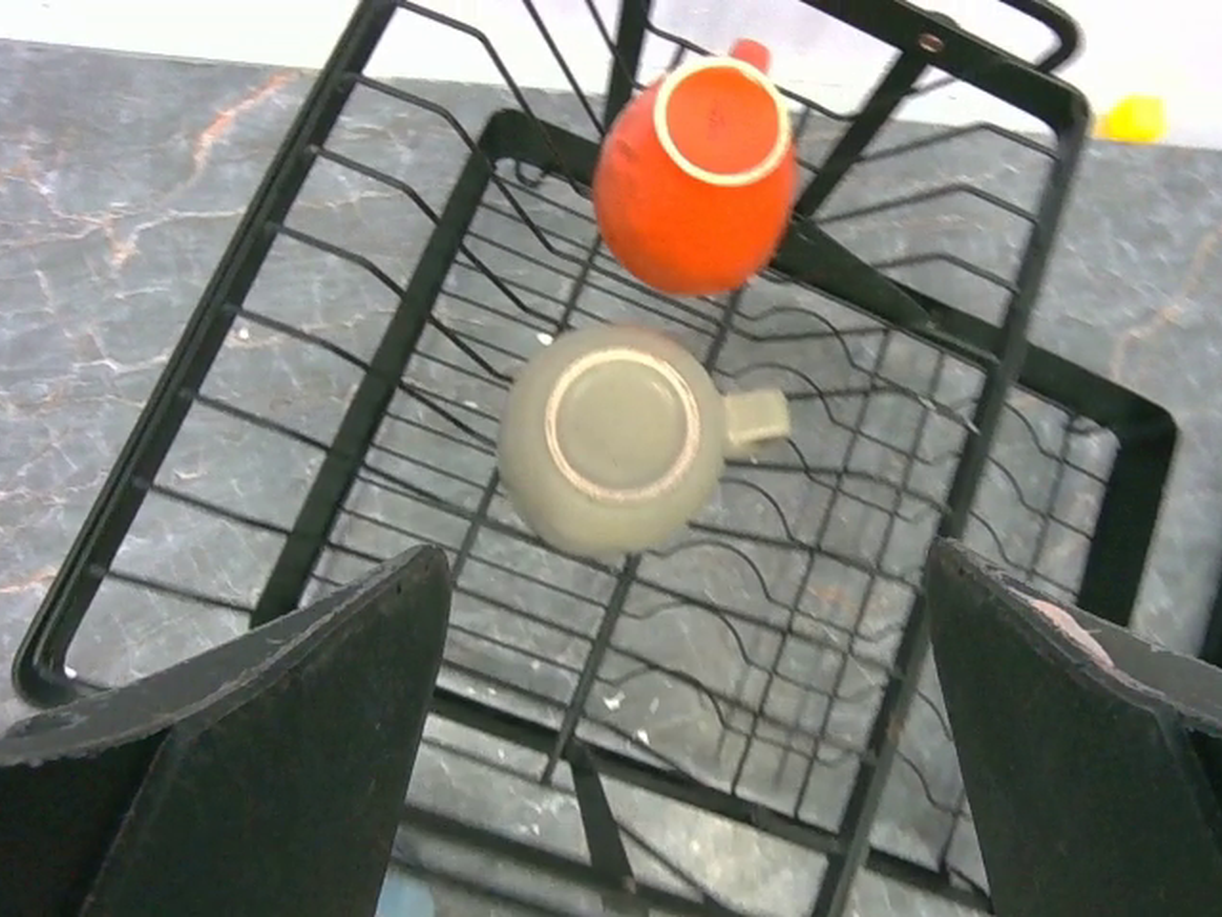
Prompt: How wide should I open the fingers to get around the beige cup at (613, 438)?
a) 126 millimetres
b) 90 millimetres
c) 64 millimetres
Response: c) 64 millimetres

Prompt: What's the camera's distance to the orange cup at (695, 172)?
a) 224 millimetres
b) 434 millimetres
c) 840 millimetres
Response: a) 224 millimetres

Prompt: Let me know the depth of the beige cup at (613, 438).
a) 215 millimetres
b) 484 millimetres
c) 143 millimetres
d) 322 millimetres
Response: a) 215 millimetres

